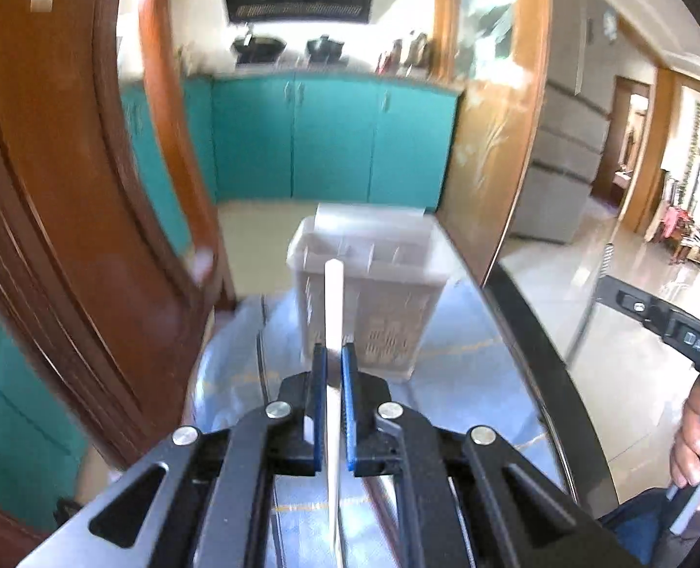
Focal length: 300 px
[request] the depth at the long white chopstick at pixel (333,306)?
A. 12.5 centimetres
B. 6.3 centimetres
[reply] A
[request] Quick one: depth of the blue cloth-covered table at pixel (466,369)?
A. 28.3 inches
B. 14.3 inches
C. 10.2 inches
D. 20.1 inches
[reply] B
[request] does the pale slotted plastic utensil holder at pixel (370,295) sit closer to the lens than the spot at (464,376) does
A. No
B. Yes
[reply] B
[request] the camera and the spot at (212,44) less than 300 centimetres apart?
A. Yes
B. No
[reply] A
